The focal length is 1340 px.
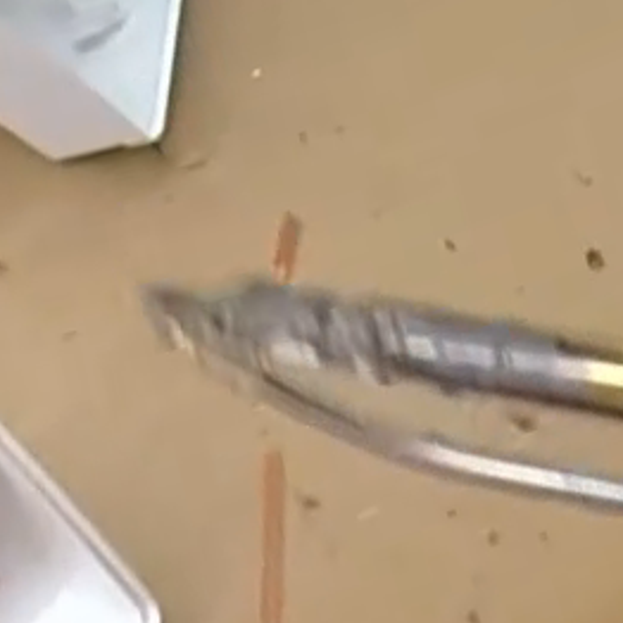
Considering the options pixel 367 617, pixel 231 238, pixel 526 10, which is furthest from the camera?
pixel 526 10

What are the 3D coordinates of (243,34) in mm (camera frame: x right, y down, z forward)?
(-14, -59, 284)

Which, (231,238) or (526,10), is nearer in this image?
(231,238)

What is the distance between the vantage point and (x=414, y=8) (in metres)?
0.289

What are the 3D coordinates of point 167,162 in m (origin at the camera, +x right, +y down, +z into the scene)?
(-0.029, -0.030, 0.269)

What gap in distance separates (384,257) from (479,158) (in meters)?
0.030

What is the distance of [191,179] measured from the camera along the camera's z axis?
26.8cm

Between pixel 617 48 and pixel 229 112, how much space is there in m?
0.084

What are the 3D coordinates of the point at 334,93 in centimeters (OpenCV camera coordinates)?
(0.5, -4.5, 27.9)

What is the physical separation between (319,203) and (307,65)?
34 millimetres

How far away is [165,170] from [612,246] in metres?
0.090

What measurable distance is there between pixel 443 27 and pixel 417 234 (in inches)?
2.00

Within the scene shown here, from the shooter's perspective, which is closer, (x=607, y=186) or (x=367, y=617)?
(x=367, y=617)

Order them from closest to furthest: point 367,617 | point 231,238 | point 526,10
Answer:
point 367,617
point 231,238
point 526,10

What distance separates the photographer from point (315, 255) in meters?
0.262

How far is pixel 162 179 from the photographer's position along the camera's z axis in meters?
0.267

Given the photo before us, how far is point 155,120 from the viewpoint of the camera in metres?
0.258

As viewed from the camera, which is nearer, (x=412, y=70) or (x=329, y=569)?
(x=329, y=569)

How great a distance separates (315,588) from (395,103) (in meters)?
0.104

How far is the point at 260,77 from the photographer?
28.0cm

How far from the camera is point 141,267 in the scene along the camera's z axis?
0.257 metres

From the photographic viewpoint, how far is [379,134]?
27.5 cm

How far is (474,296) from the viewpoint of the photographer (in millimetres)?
260
